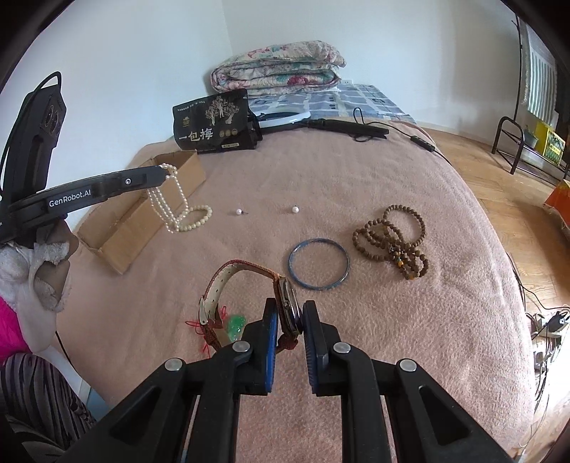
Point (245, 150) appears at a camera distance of nineteen inches.
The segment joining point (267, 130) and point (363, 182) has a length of thirteen inches.
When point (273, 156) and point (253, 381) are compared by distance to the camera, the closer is point (253, 381).
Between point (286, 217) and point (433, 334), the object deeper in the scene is point (286, 217).
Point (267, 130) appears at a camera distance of twenty-one inches.
